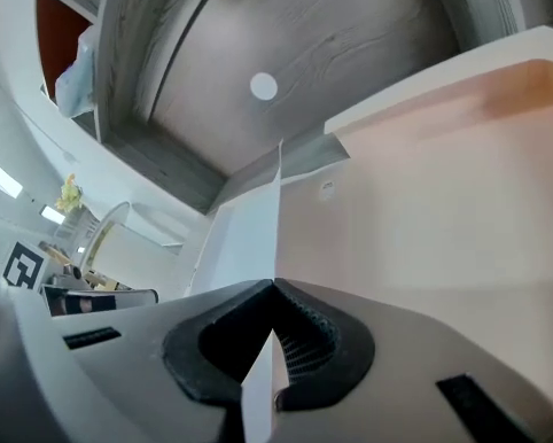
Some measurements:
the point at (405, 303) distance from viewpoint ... 4 inches
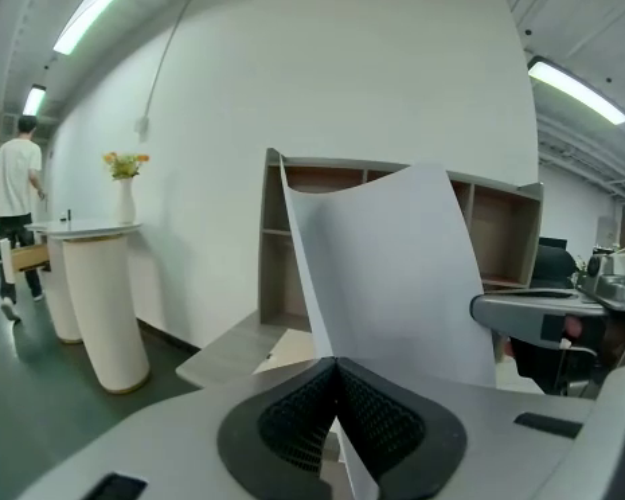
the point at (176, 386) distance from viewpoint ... 32 inches
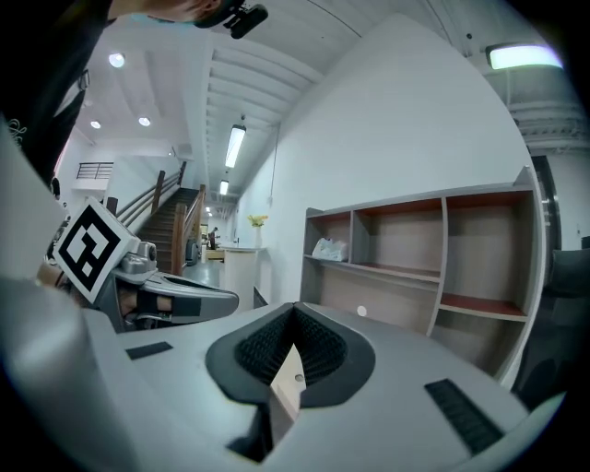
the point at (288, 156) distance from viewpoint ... 56 inches
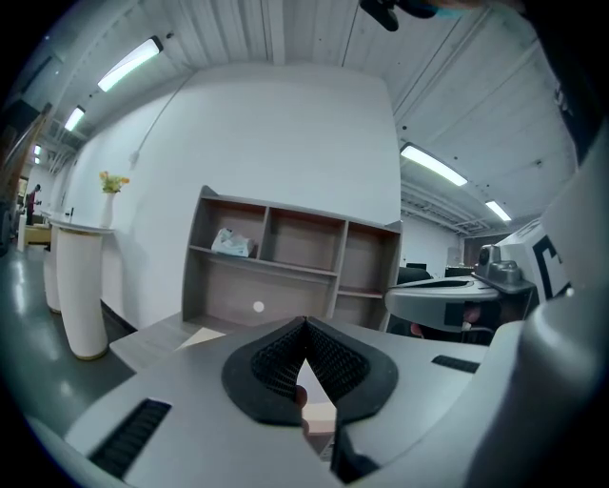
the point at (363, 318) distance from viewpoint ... 25 inches
